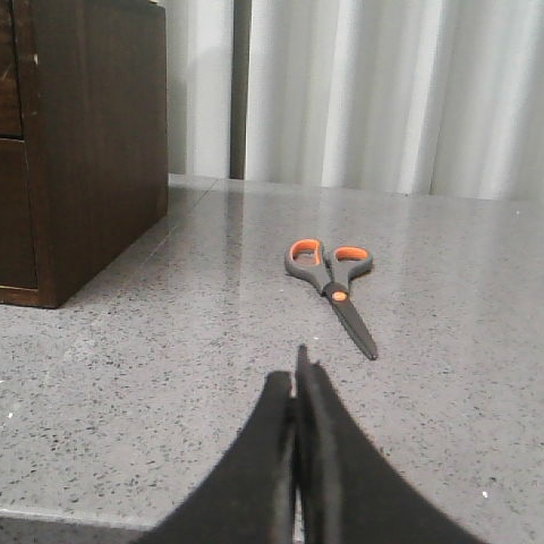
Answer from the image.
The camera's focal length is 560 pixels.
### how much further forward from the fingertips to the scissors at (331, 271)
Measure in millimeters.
Around 340 millimeters

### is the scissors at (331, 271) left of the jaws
No

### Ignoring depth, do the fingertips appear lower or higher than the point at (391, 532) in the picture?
Higher

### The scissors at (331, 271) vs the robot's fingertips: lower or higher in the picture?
Higher

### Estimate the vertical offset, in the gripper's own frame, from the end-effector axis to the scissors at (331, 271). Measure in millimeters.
104 millimeters down

